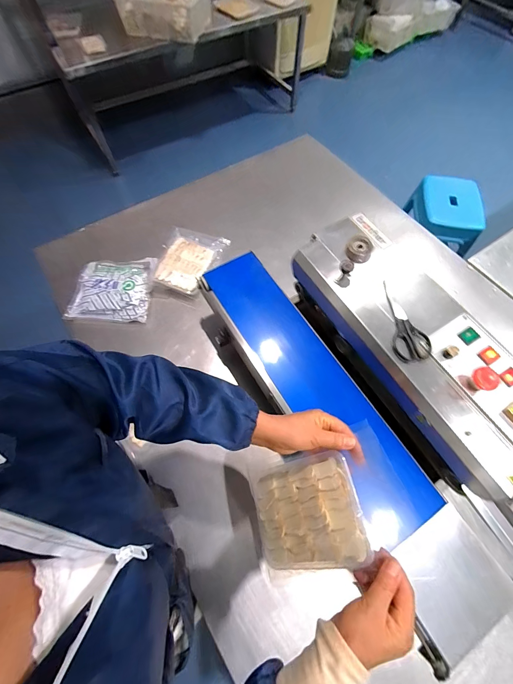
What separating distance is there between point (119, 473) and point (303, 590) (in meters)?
0.44

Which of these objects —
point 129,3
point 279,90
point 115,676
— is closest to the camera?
point 115,676

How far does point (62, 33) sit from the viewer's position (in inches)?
60.27

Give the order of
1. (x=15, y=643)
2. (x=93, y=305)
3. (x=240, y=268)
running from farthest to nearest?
(x=93, y=305) → (x=240, y=268) → (x=15, y=643)

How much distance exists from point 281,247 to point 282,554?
0.75 metres

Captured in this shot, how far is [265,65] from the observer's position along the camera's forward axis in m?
2.15

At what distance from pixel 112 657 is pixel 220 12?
8.019ft

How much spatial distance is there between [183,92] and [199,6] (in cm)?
67.5

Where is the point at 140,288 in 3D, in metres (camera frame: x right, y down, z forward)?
(-0.314, -0.144, 0.787)

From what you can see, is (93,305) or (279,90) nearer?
(93,305)

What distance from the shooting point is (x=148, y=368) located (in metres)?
0.40

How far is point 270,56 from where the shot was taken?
2021 mm

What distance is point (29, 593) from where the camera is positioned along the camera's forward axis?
19.6 centimetres

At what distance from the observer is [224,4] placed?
1596 millimetres

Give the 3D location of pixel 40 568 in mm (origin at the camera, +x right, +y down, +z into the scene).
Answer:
(-154, 162, 207)

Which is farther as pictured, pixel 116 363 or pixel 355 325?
pixel 355 325

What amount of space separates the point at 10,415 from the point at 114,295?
1.953 feet

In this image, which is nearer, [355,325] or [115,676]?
[115,676]

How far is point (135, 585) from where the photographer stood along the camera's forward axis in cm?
24.6

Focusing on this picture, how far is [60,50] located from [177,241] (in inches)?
78.74

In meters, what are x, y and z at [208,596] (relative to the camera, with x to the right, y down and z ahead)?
(-0.092, 0.482, 0.551)

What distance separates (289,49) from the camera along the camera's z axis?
1961 mm

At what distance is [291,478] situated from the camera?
44.0cm
